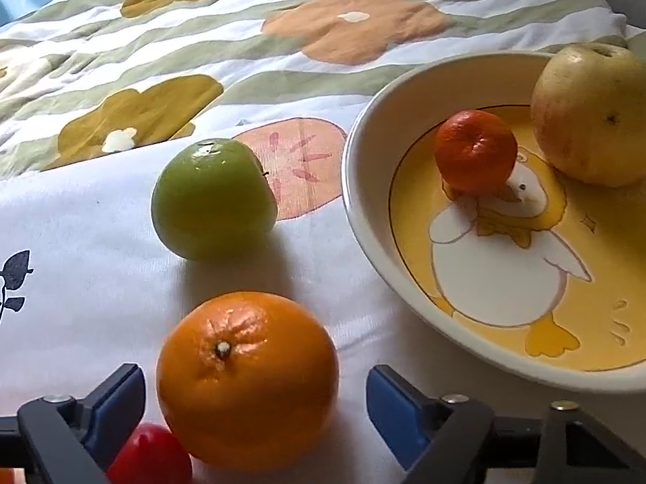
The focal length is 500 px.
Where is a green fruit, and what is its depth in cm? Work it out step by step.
Position in the image: (213, 198)
Endpoints: (152, 224), (268, 181)
Apparent size = √((268 - 152)² + (224 - 181)²) = 124 px
Real size ≈ 5.3 cm
Distance from the camera = focal length × real size / apparent size = 500 × 5.3 / 124 = 21.4 cm
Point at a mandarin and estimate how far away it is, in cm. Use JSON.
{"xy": [477, 151], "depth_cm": 19.9}
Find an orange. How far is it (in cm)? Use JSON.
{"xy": [248, 379], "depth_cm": 14.1}
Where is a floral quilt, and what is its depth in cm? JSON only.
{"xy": [110, 63], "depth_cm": 83.0}
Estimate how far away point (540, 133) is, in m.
0.21
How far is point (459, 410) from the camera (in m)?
0.09
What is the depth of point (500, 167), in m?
0.20
